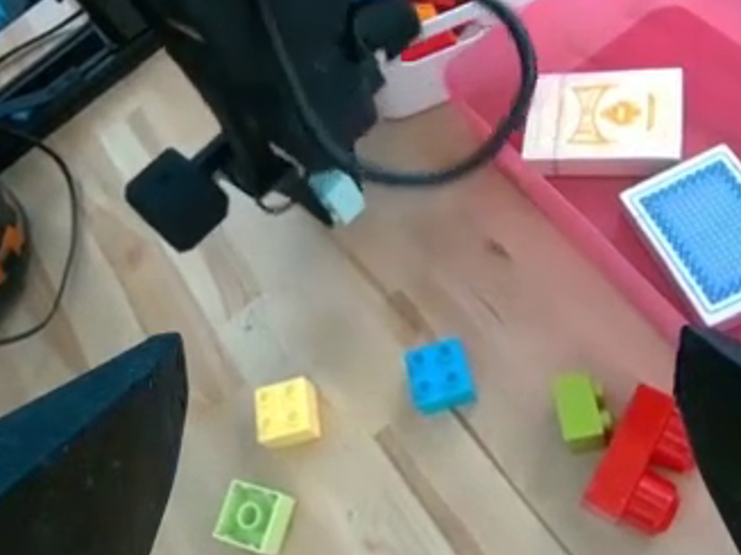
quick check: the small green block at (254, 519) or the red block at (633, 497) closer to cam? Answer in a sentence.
Comparing the small green block at (254, 519) and the red block at (633, 497), the smaller distance from the camera belongs to the red block.
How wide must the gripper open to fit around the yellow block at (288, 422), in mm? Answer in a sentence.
The yellow block at (288, 422) measures 37 mm across.
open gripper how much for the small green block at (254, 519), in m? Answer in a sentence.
Measured across, the small green block at (254, 519) comes to 0.036 m.
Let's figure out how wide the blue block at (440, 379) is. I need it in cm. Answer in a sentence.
In reality, the blue block at (440, 379) is 3.3 cm wide.
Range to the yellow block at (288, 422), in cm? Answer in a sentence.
Relative to the camera, the yellow block at (288, 422) sits at a depth of 42.1 cm.
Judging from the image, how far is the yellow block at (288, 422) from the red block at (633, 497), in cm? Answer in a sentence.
The straight-line distance between the yellow block at (288, 422) and the red block at (633, 497) is 18.8 cm.
